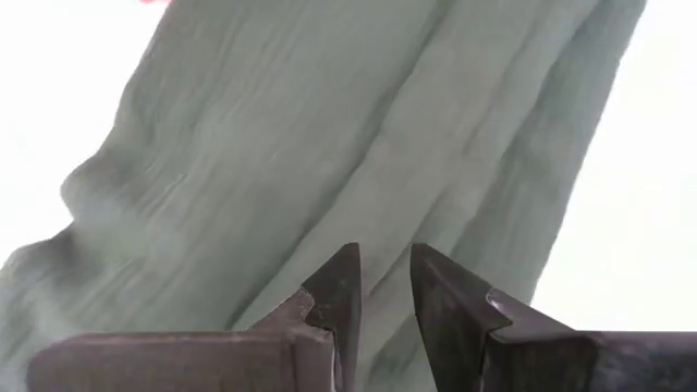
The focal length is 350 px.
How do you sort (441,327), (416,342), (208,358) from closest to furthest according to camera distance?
(208,358), (441,327), (416,342)

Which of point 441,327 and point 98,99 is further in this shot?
point 98,99

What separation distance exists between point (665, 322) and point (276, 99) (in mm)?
195

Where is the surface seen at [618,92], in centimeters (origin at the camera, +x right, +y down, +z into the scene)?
(12.2, -4.9, 16.0)

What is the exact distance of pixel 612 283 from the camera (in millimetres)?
152

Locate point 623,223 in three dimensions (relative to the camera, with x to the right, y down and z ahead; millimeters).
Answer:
(119, 11, 153)

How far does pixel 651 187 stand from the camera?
0.153m

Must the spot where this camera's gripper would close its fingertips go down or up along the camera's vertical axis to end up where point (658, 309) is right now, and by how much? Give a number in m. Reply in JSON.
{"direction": "down", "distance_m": 0.029}

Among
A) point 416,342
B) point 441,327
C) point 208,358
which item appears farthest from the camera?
point 416,342

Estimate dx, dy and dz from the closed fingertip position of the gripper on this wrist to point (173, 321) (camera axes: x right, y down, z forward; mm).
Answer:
(-88, 34, 43)

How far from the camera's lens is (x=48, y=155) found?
0.551 ft

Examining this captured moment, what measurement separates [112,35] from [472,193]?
0.618 feet

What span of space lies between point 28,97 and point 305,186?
148 millimetres

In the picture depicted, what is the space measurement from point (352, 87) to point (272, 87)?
0.115 feet

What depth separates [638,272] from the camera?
0.151 m

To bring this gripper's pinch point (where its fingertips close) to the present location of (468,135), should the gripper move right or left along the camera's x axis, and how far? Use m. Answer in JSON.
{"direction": "right", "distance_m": 0.039}

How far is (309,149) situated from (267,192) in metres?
0.026

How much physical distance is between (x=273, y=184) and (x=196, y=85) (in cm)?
5.9

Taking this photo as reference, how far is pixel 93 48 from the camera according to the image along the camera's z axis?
0.568ft

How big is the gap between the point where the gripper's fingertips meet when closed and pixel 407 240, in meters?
0.037

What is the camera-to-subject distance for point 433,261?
0.291 ft

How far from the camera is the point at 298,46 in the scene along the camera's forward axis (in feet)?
0.510

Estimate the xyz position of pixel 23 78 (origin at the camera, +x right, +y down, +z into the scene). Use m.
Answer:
(-0.163, -0.060, 0.173)

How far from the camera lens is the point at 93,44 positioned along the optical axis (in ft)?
0.569

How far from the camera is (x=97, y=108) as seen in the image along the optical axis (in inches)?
6.72

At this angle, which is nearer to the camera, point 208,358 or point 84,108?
point 208,358
